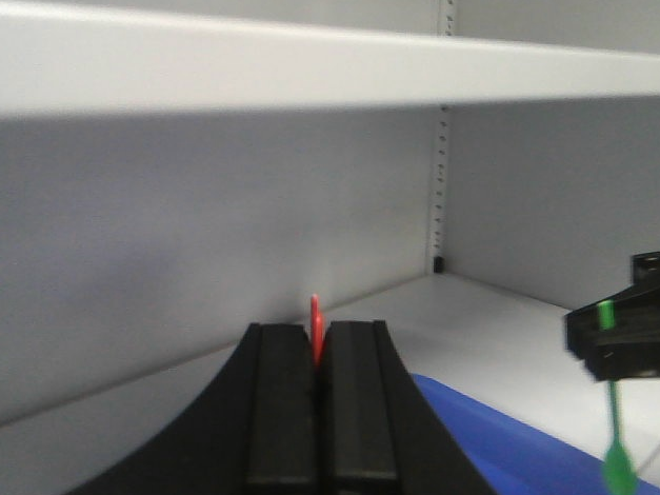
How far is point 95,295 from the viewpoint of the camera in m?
0.457

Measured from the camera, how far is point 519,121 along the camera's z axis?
646 mm

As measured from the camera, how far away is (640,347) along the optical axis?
9.42 inches

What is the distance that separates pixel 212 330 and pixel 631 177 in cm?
47.4

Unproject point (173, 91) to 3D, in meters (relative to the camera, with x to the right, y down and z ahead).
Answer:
(-0.029, -0.029, 0.094)

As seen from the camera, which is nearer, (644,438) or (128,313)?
(644,438)

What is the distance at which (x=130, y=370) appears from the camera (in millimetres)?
494

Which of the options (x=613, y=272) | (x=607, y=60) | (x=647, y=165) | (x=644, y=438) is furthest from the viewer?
(x=613, y=272)

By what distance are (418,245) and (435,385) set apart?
1.118ft

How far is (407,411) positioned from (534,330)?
561 mm

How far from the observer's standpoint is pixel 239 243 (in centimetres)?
54.5

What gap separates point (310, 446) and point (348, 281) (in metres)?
0.591

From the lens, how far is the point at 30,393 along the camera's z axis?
0.437 metres

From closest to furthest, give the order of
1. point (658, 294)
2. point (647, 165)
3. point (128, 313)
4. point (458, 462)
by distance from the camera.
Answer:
point (458, 462) < point (658, 294) < point (128, 313) < point (647, 165)

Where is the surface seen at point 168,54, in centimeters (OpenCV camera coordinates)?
(-2.9, -3.5, 9.2)

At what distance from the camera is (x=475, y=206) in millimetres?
718

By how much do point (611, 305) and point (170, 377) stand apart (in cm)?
38.2

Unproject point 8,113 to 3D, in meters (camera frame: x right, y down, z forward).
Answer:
(-0.049, -0.021, 0.078)

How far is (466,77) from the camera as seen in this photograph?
0.497ft

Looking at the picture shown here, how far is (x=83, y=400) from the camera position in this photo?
0.457m

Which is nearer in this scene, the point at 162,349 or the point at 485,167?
the point at 162,349

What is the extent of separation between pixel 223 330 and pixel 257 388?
0.481 metres

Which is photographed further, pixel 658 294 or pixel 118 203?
pixel 118 203
